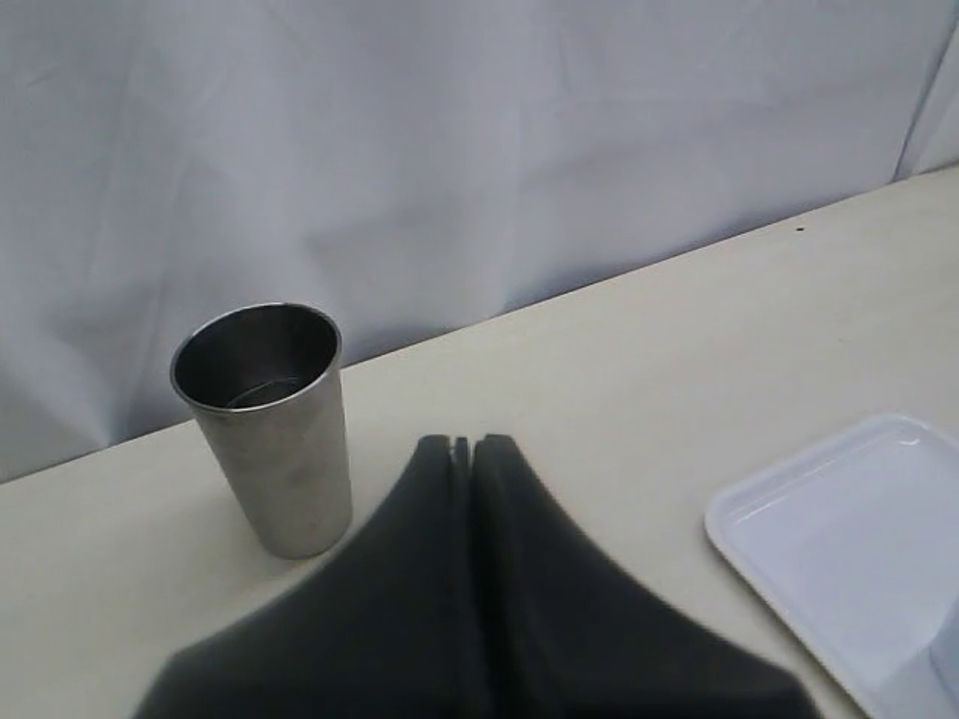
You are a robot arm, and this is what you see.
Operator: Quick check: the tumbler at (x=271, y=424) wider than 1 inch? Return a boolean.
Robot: true
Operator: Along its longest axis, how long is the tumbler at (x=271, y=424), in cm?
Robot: 15.1 centimeters
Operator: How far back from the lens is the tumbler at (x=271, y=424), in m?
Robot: 0.380 meters
